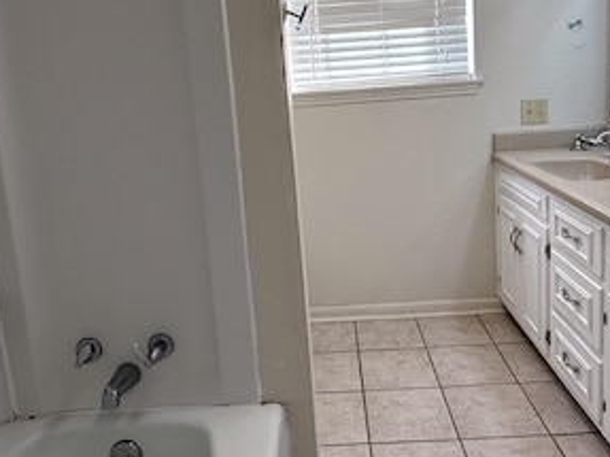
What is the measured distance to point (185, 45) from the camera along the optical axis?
4.15ft

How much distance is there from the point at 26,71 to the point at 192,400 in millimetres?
968

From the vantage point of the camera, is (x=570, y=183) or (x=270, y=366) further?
(x=570, y=183)

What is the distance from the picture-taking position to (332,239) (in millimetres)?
2875

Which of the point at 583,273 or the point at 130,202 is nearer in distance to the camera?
the point at 130,202

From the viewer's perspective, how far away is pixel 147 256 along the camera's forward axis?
144 centimetres

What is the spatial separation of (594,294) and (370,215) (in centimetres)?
122

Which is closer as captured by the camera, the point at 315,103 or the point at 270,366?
the point at 270,366

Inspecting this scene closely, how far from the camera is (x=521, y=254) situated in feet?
8.08

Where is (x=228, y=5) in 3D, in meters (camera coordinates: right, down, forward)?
(-0.19, -0.55, 1.25)

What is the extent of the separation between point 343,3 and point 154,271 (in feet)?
5.73

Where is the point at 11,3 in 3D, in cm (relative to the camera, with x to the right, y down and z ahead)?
(-72, -56, 126)

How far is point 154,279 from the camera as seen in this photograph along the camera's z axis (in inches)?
57.5

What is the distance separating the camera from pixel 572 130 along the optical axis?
263cm

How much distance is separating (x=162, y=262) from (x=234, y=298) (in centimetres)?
21

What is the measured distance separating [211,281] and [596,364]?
4.35ft

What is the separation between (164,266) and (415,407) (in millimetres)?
1302

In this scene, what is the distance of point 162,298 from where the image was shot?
1479 millimetres

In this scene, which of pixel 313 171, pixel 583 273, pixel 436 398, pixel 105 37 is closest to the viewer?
pixel 105 37

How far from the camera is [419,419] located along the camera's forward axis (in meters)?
2.20

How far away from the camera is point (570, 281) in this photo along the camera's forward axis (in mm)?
1970

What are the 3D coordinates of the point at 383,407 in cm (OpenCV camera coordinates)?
(32, 69, 228)

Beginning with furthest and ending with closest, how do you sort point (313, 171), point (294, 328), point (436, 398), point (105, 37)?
point (313, 171) → point (436, 398) → point (294, 328) → point (105, 37)
